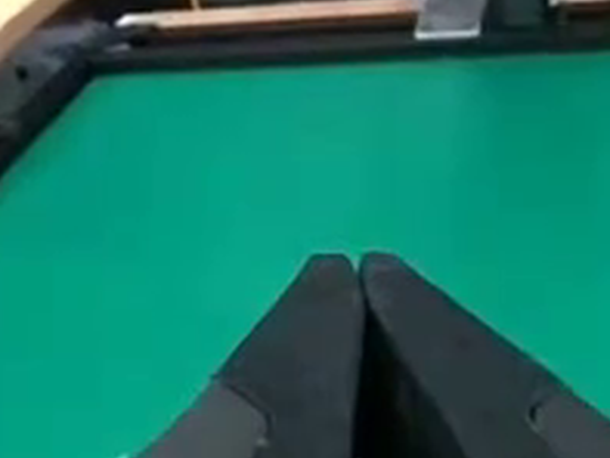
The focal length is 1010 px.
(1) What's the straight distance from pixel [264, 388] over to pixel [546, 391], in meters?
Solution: Around 0.020 m, point to point.
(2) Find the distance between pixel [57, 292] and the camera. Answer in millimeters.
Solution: Approximately 545 mm.
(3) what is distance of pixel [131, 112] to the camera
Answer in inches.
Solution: The camera is 29.7 in from pixel [131, 112].
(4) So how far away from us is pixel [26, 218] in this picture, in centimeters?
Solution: Roughly 62.5 cm from the viewpoint.
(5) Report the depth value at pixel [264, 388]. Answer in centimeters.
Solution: 7.5 cm from the camera.
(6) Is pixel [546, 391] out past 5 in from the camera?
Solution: no
